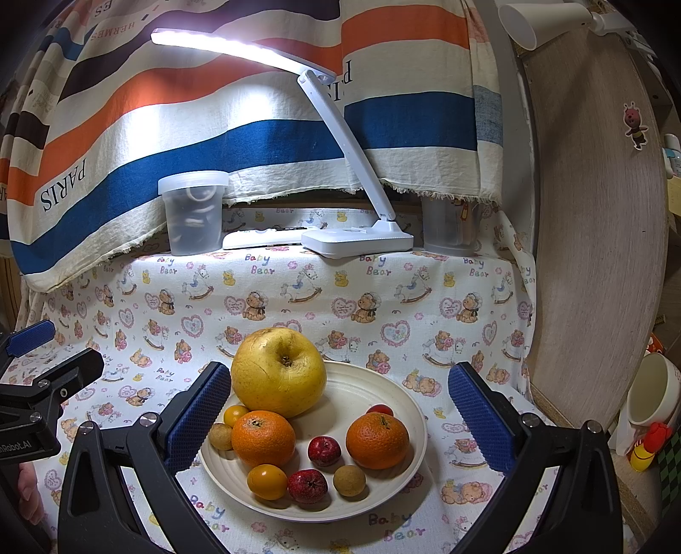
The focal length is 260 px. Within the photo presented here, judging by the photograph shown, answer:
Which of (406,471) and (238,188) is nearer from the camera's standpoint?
(406,471)

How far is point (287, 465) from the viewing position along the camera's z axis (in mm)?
170

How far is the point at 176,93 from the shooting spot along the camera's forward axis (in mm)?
253

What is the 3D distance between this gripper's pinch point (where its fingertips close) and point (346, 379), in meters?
0.16

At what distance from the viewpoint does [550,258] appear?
253 millimetres

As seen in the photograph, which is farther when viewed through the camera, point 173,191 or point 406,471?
point 173,191

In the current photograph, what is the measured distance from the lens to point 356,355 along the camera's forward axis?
0.32 m

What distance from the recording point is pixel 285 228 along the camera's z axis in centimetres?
39.1

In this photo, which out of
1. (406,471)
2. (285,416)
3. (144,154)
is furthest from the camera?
(144,154)

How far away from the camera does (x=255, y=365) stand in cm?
19.7

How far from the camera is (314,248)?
0.960 feet

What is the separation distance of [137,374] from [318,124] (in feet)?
1.45

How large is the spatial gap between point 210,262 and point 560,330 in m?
0.43

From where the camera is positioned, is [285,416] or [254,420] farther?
[285,416]

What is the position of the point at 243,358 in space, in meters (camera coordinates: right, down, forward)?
(-0.082, 0.060, 0.205)

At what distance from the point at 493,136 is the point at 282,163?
26.5 centimetres

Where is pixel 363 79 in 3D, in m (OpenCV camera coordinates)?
(0.027, -0.247, 0.237)

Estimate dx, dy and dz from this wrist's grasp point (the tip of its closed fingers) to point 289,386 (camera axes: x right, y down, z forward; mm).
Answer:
(-42, 43, 67)

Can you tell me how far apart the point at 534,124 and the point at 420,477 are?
0.45 metres

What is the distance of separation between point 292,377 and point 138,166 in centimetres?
33.1

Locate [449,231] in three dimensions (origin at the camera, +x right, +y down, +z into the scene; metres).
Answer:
(0.138, -0.071, 0.308)

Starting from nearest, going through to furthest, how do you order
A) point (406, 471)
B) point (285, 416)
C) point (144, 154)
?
point (406, 471) → point (285, 416) → point (144, 154)

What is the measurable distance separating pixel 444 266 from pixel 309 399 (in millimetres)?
215

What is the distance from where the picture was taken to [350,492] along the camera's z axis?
0.14 m

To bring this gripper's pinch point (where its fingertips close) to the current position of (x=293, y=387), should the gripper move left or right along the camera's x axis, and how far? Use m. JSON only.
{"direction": "left", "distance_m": 0.039}

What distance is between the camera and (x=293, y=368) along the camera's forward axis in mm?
211

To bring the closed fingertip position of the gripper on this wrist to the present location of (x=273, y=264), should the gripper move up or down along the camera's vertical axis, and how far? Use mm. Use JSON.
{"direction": "up", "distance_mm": 62}
